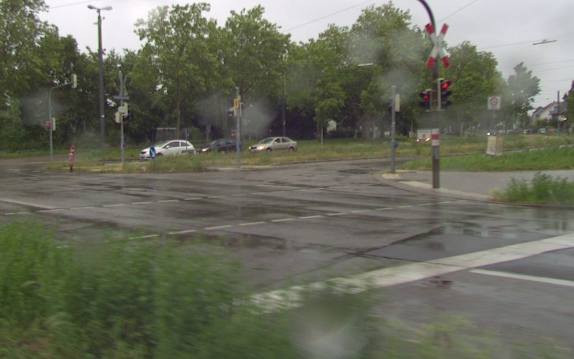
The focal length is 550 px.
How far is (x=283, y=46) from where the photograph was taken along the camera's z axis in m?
53.8

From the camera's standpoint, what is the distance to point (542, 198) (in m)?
13.0

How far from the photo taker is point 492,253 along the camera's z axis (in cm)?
2684

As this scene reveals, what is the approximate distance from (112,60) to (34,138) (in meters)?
10.8

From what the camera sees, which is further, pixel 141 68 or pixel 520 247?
pixel 141 68

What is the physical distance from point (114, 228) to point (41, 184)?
1026 cm

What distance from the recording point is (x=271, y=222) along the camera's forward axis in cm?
1005

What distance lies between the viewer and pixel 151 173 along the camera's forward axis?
2278 centimetres

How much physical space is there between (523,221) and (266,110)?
57.2m

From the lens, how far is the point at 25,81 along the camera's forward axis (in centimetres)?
4543

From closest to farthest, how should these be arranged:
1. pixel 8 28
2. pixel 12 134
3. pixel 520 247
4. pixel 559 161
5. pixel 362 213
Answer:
pixel 520 247, pixel 362 213, pixel 559 161, pixel 8 28, pixel 12 134

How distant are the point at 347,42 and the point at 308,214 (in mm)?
57798

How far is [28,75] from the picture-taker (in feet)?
138

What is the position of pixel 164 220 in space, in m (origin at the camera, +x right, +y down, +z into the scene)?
(-2.30, 0.75, 10.18)

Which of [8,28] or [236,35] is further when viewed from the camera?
[236,35]

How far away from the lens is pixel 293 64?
178 feet

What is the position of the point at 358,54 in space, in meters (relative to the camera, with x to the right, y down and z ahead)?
(8.32, -14.36, 65.21)

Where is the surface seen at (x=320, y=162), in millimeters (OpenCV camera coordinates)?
(1705, -854, 29102)

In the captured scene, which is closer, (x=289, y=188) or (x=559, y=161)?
(x=289, y=188)

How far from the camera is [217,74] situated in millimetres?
45489

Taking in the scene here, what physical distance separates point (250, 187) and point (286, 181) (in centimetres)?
262

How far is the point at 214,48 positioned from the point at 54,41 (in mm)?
13681

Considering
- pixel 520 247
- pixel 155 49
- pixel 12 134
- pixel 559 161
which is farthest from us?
pixel 12 134
